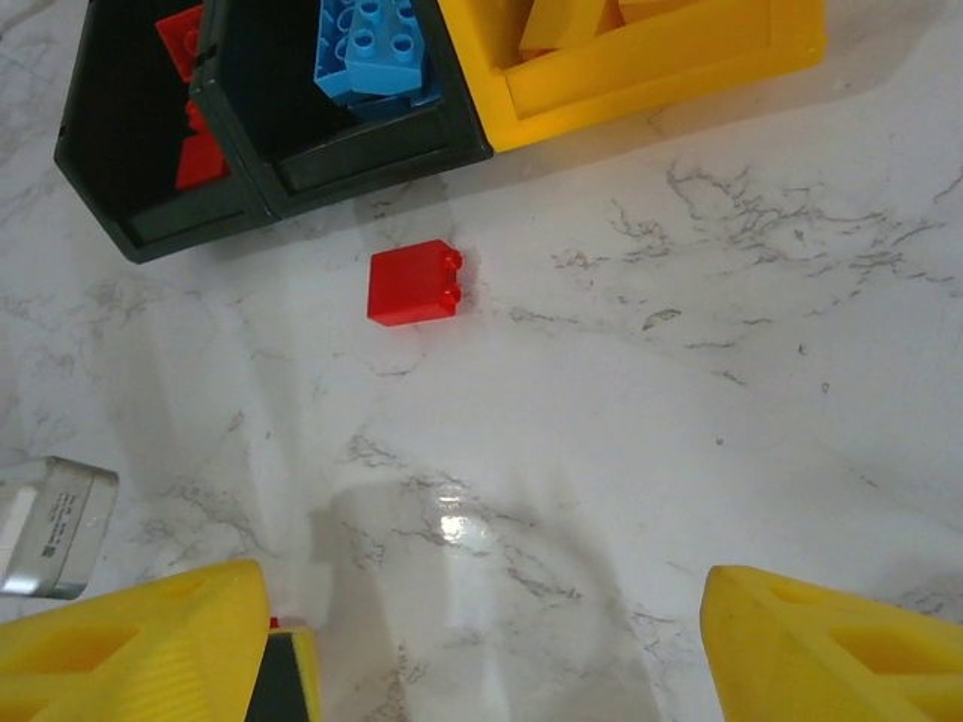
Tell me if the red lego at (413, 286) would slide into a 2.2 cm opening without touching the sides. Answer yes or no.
no
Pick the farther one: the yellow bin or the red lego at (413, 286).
the red lego
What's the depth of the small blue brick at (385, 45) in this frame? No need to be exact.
24 cm
